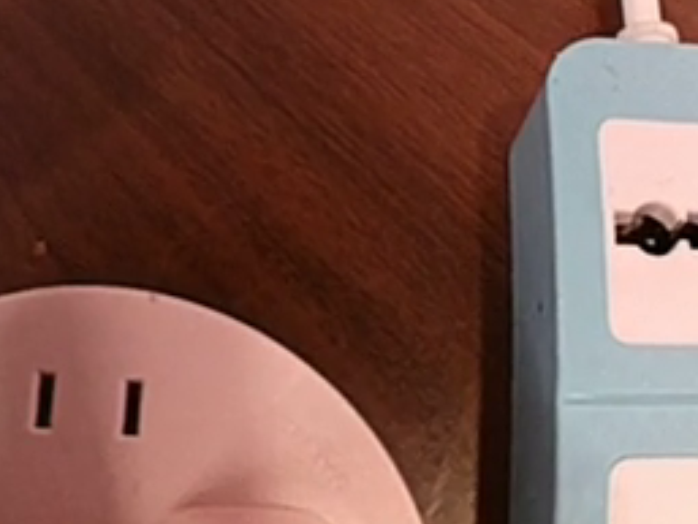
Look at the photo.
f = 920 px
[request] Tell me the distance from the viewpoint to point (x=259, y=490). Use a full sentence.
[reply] Point (x=259, y=490) lies at roughly 4.6 in from the camera.
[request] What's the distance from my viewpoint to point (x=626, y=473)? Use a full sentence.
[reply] The z-distance from the camera to point (x=626, y=473) is 4.7 in.
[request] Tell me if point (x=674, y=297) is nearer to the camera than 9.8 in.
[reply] yep
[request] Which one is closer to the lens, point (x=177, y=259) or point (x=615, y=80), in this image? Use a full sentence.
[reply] Checking point (x=177, y=259) against point (x=615, y=80), the one with less depth is point (x=615, y=80).
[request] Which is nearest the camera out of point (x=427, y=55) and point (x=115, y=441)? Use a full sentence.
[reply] Comparing how far point (x=427, y=55) and point (x=115, y=441) are from the camera, the nearer is point (x=115, y=441).
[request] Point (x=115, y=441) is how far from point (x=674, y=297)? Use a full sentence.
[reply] Between point (x=674, y=297) and point (x=115, y=441), the distance is 3.1 in.
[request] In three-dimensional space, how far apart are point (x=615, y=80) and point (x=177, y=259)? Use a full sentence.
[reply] The distance from point (x=615, y=80) to point (x=177, y=259) is 3.1 in.
